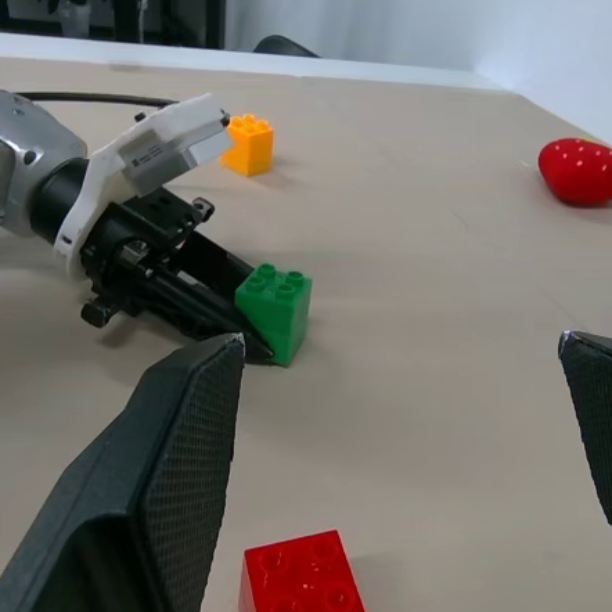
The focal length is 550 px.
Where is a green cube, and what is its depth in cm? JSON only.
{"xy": [272, 298], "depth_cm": 26.0}
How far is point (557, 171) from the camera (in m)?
0.533
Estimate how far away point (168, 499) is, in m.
0.065
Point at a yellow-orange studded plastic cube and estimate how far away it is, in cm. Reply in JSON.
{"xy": [251, 154], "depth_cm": 44.3}
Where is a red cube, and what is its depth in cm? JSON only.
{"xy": [297, 582], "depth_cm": 15.7}
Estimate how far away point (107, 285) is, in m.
0.259
